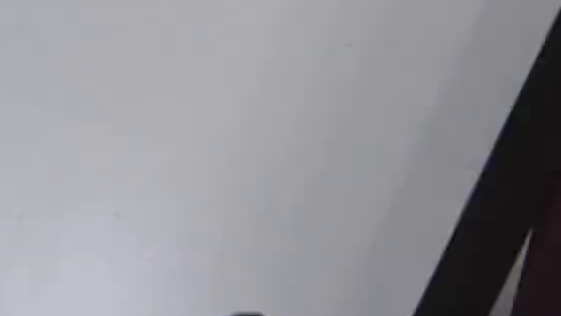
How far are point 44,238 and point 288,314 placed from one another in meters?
0.051

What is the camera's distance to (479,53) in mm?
173

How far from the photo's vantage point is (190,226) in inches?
6.90

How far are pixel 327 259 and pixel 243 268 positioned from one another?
0.61 inches

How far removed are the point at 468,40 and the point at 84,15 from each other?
0.259 feet

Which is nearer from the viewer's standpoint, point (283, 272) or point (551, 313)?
point (551, 313)

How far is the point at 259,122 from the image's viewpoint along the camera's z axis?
0.180 metres

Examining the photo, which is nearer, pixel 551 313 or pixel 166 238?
pixel 551 313

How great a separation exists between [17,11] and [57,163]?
0.036 meters

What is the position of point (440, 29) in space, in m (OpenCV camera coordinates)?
(0.031, -0.025, 0.176)

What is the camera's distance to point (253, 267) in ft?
0.556

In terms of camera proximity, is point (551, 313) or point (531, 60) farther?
point (531, 60)

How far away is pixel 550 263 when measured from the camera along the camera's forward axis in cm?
13.5

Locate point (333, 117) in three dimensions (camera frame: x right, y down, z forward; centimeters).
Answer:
(1.0, -0.8, 17.6)

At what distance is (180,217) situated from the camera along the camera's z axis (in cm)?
17.7

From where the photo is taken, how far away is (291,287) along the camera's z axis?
166 millimetres

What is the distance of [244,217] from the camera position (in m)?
0.173

